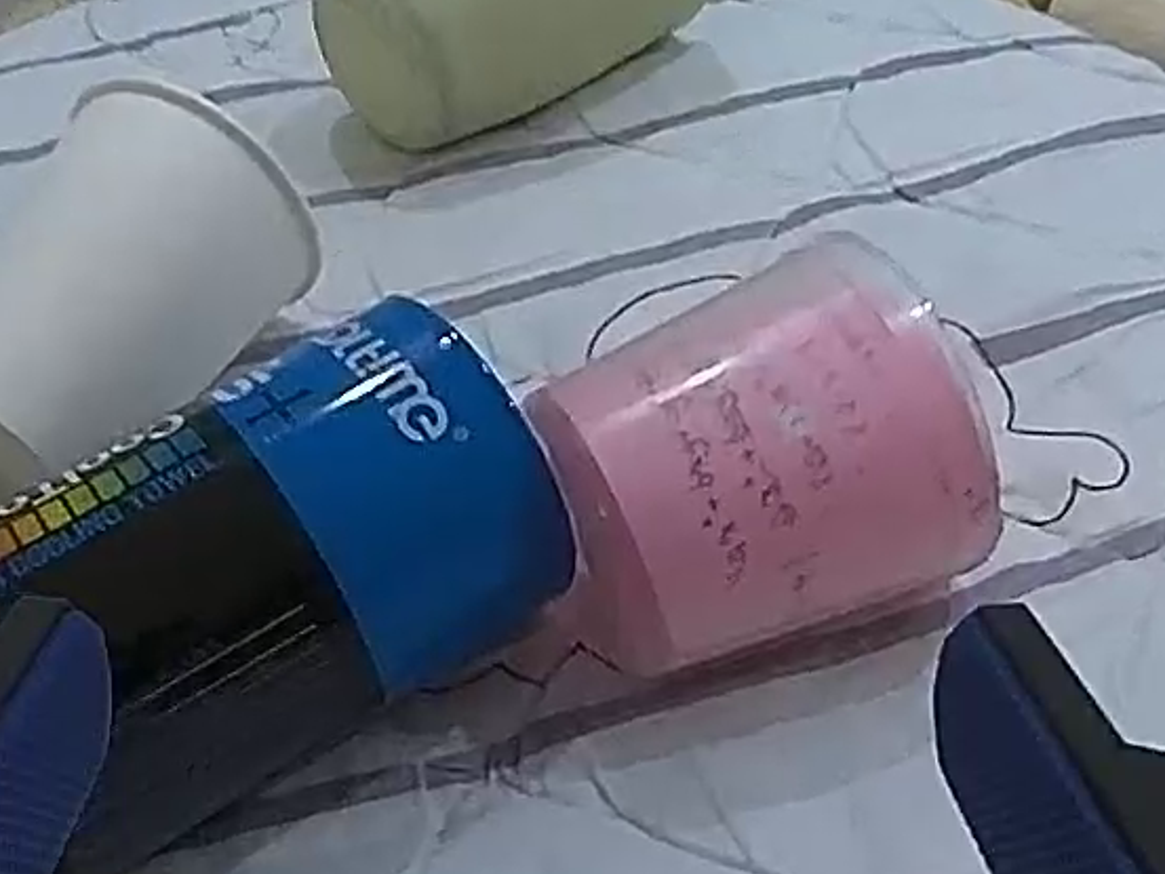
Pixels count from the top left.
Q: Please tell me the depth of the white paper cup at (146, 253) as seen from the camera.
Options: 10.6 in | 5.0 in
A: 10.6 in
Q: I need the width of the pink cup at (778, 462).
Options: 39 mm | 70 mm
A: 70 mm
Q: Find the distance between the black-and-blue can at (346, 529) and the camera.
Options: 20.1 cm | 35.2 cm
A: 20.1 cm
